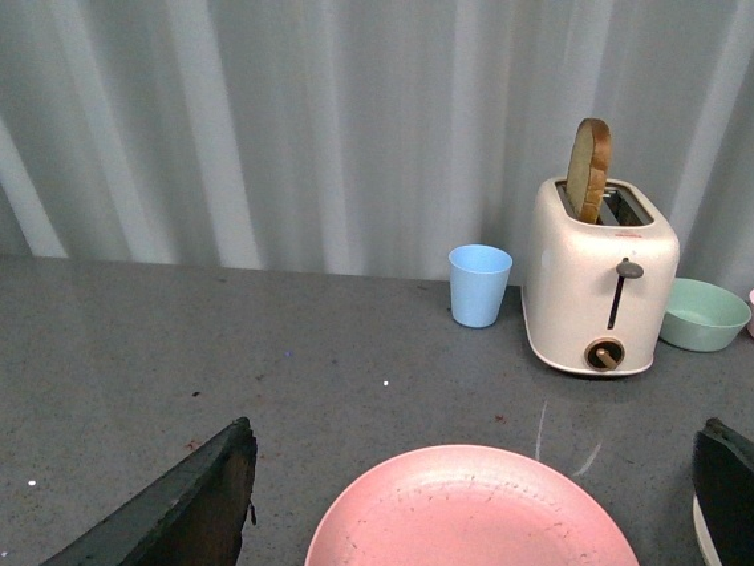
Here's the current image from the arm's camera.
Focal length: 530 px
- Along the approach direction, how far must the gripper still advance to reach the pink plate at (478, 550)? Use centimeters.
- ~18.0 centimeters
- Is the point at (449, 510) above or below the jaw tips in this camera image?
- below
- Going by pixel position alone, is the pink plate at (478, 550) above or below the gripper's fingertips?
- below
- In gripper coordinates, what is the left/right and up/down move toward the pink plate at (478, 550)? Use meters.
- right: 0.032 meters and down: 0.272 meters
